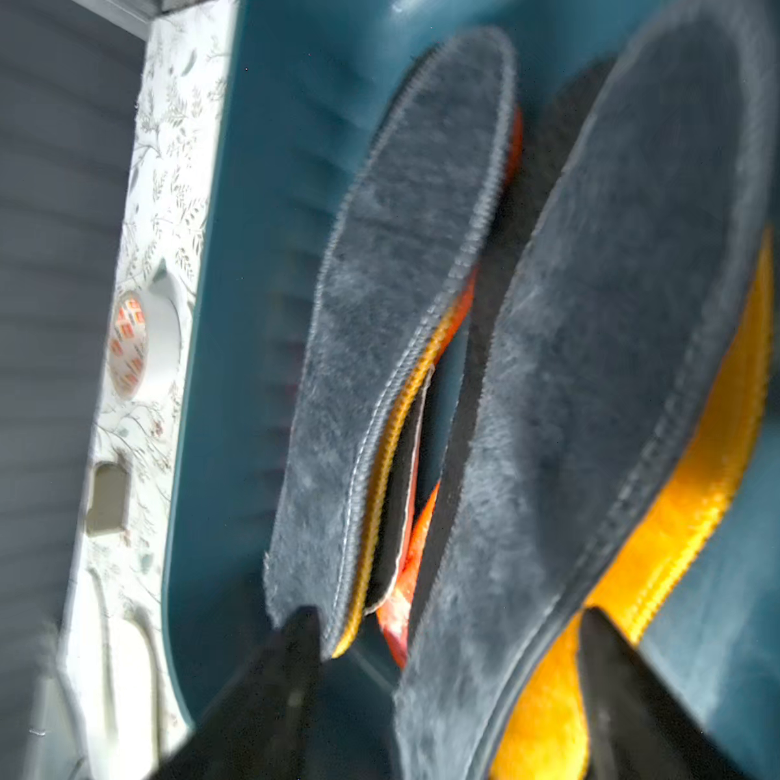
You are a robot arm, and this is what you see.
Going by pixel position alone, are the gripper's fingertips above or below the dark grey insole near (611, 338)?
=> below
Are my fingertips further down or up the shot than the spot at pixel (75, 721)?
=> up
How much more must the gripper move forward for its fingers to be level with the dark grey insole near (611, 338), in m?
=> ~0.04 metres
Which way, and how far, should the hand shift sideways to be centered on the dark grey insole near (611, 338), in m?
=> right by 0.04 metres
